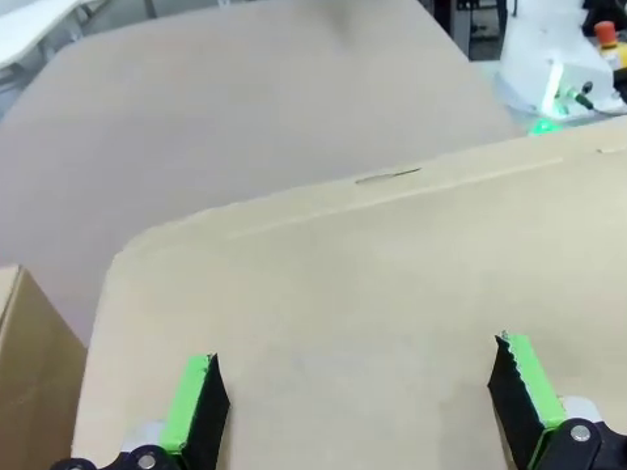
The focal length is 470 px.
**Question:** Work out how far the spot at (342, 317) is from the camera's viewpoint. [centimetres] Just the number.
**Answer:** 14.9

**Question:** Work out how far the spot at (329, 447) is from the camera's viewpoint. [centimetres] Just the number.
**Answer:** 12.2

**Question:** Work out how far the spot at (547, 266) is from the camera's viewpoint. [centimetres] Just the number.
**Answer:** 14.0

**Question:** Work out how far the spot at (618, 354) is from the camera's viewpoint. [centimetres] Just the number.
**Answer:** 11.7

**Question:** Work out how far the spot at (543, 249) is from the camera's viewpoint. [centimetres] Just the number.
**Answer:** 14.4

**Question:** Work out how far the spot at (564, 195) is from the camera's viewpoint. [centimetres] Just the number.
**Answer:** 15.3

